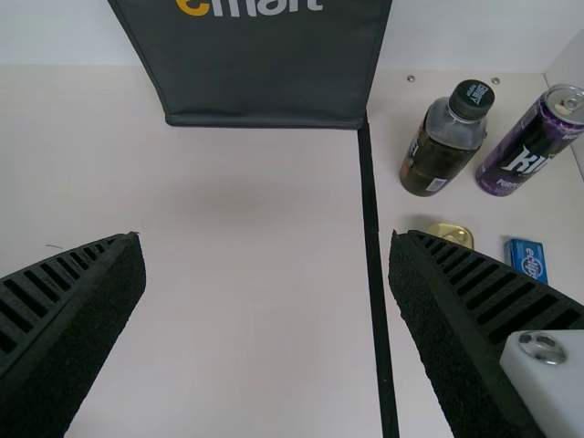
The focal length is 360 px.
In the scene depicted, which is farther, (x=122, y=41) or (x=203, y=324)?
(x=122, y=41)

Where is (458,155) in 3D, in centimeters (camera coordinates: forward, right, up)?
(40.2, 18.7, 7.1)

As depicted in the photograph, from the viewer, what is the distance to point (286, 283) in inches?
17.53

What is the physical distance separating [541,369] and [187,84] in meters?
0.503

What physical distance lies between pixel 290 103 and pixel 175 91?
16.0cm

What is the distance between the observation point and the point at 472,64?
1.935 feet

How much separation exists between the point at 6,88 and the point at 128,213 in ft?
1.073

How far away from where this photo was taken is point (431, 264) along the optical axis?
9.2cm

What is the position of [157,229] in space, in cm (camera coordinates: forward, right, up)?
(47.3, -17.9, -1.4)

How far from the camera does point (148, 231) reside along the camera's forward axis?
0.471 meters

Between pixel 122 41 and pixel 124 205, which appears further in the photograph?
pixel 122 41

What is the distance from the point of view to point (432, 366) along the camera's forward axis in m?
0.083

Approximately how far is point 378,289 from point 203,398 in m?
0.237

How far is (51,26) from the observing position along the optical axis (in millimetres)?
533

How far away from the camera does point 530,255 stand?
432 millimetres

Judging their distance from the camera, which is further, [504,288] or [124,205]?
[124,205]

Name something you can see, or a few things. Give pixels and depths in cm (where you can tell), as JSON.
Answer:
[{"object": "small blue box", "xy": [526, 260], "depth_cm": 43.0}, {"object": "purple can", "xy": [531, 145], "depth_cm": 39.9}, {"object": "bottle", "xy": [444, 139], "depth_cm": 39.0}, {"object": "yellow tin", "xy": [452, 234]}, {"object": "black strip", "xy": [376, 275], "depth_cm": 45.1}]

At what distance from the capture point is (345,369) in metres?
0.404
